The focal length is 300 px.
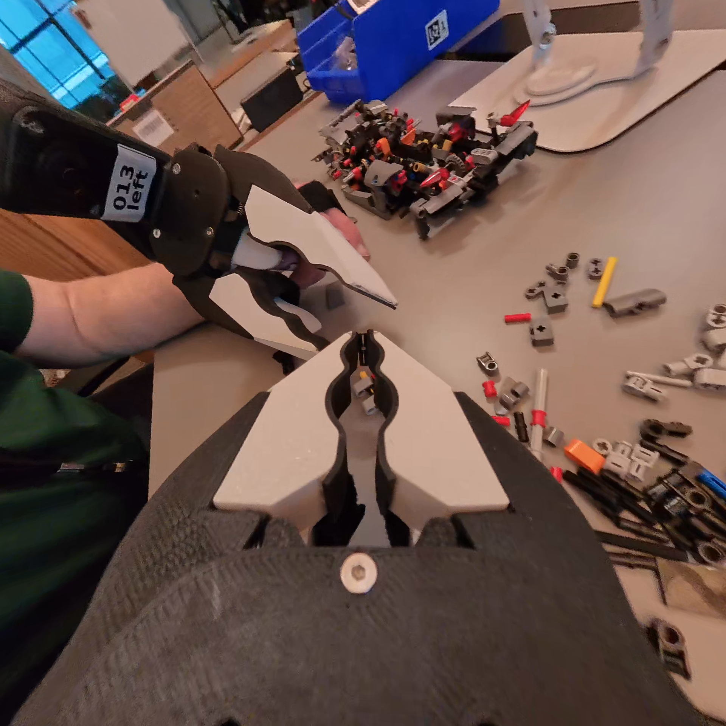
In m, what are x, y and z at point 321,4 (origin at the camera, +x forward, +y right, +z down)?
(3.114, -0.427, -3.663)

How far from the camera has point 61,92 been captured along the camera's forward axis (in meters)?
3.993

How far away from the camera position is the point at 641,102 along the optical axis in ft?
0.831

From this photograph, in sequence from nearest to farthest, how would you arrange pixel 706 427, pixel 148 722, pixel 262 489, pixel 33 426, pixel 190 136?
pixel 148 722
pixel 262 489
pixel 706 427
pixel 33 426
pixel 190 136

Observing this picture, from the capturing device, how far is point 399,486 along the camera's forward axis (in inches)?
2.74

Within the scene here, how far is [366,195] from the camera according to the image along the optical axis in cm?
33.3

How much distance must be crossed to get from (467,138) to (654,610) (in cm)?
35.3

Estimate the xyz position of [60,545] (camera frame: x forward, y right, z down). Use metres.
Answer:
(0.238, -0.236, 0.142)

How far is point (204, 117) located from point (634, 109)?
0.741 meters

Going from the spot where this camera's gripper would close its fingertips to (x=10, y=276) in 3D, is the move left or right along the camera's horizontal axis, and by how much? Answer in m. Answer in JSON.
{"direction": "left", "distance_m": 0.369}

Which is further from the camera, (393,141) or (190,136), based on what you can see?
(190,136)

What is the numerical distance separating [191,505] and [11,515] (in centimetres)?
28.4

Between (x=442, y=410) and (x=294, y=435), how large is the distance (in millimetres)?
42

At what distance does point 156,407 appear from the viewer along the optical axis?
0.318 metres

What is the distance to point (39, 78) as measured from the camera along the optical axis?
3906 millimetres

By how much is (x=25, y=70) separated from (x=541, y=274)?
6.553m

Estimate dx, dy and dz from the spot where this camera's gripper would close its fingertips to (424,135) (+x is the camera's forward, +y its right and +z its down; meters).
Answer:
(0.159, 0.063, -0.218)

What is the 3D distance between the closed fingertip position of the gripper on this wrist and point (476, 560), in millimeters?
114

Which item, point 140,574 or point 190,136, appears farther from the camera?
point 190,136

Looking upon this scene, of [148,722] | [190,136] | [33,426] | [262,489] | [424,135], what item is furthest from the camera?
[190,136]

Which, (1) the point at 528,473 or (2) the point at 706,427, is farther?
(2) the point at 706,427

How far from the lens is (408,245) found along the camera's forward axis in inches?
11.34

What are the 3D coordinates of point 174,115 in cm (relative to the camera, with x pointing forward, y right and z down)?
(61.0, -37.7, -49.5)

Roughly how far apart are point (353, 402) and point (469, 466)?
15.4 centimetres

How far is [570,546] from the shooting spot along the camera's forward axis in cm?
5.7

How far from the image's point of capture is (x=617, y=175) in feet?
0.757

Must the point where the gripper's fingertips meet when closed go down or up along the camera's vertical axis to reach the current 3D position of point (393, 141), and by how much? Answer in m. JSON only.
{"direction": "up", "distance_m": 0.214}
